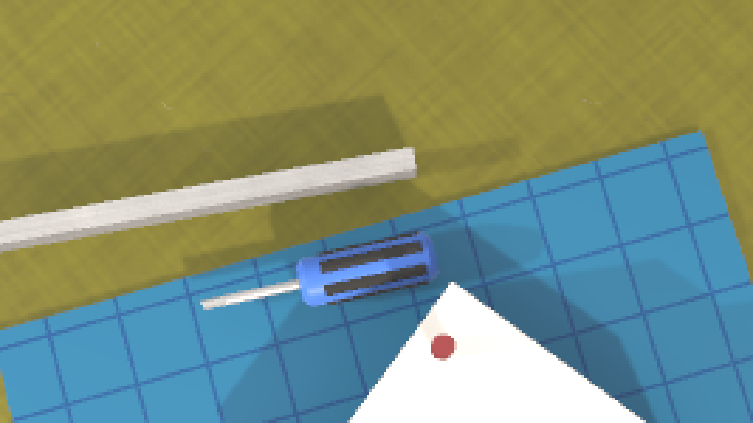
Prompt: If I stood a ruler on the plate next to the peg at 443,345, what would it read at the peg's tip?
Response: Approximately 2 centimeters

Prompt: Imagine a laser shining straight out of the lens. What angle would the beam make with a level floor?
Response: Approximately 81 deg

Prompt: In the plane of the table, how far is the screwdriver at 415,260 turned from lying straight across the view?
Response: Approximately 12 deg

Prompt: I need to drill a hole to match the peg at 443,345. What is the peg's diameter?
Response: Approximately 1 centimeter

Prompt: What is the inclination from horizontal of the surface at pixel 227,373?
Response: Approximately 0 deg

